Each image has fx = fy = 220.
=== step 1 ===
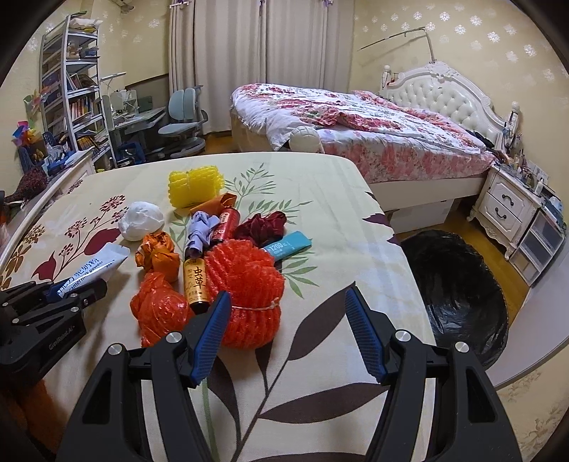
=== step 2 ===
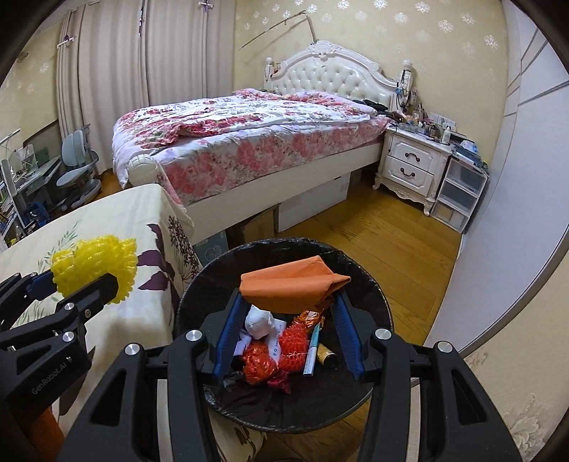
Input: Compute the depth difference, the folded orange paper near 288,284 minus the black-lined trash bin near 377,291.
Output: -6.4 in.
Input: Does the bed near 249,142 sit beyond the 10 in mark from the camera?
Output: Yes.
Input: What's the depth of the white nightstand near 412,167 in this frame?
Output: 53.5 in.
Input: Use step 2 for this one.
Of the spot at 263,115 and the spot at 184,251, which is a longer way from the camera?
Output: The spot at 263,115.
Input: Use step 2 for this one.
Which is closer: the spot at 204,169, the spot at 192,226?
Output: The spot at 192,226.
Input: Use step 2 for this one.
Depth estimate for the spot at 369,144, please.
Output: 53.2 in.
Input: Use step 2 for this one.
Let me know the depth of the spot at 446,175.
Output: 48.2 in.
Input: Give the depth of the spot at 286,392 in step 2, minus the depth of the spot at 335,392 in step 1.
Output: 4.5 in.
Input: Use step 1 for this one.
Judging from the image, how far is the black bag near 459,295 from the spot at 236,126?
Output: 81.5 in.
